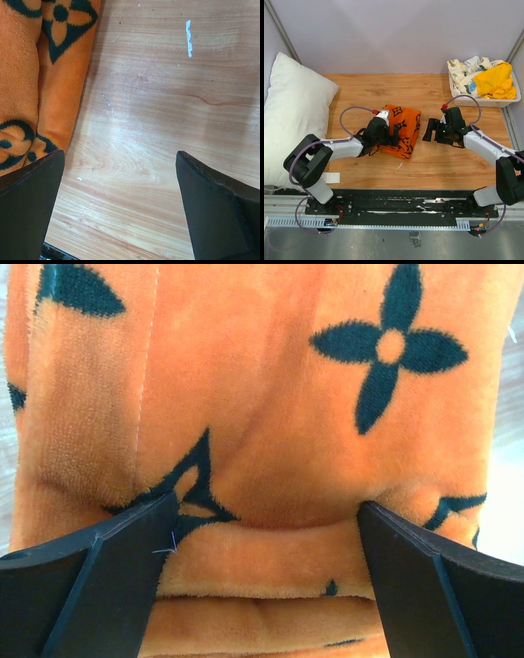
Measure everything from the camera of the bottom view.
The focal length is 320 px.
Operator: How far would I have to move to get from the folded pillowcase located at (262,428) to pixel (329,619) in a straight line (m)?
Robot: 0.083 m
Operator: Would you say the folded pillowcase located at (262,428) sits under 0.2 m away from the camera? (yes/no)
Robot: Yes
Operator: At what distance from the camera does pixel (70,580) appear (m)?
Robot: 0.073 m
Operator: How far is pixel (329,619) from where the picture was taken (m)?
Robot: 0.131 m
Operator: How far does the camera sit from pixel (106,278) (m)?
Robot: 0.104 m
